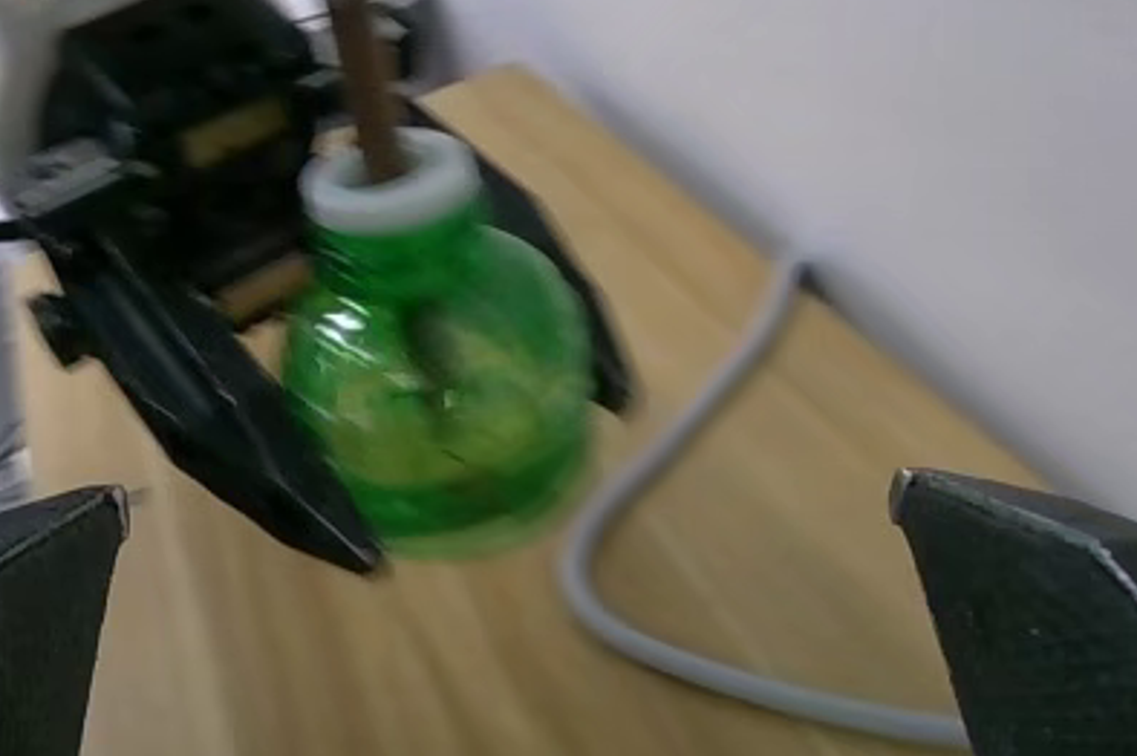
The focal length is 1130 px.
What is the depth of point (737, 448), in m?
0.370
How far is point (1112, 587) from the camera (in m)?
0.074
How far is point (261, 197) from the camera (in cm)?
21.5
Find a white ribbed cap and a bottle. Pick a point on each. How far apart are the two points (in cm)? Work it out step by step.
White ribbed cap: pixel (440, 183), depth ≈ 14.9 cm
Bottle: pixel (434, 347), depth ≈ 15.7 cm
Offset in the image plane ≈ 2.1 cm
Depth offset = 15.7 - 14.9 = 0.8 cm
Straight-line distance = sqrt(offset in the image plane^2 + depth offset^2) = sqrt(2.1^2 + 0.8^2) = 2.2 cm
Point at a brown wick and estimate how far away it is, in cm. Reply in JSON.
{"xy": [350, 1], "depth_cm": 14.0}
